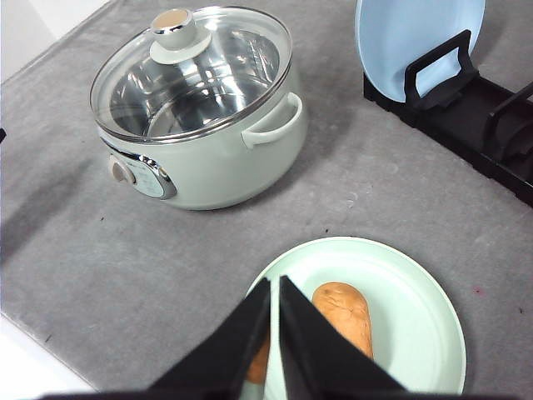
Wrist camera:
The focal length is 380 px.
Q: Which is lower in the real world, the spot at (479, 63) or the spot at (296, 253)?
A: Of the spot at (479, 63) and the spot at (296, 253), the spot at (479, 63) is lower.
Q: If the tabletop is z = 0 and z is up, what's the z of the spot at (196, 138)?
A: The spot at (196, 138) is 0.131 m above the tabletop.
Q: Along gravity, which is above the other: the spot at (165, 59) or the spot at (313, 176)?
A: Of the spot at (165, 59) and the spot at (313, 176), the spot at (165, 59) is higher.
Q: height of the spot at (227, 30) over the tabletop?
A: Relative to the tabletop, the height of the spot at (227, 30) is 0.121 m.
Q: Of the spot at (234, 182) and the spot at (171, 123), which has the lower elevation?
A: The one that's lower is the spot at (171, 123).
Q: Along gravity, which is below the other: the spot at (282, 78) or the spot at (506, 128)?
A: The one that's lower is the spot at (506, 128).
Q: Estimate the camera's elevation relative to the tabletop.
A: The camera is 0.372 m above the tabletop.
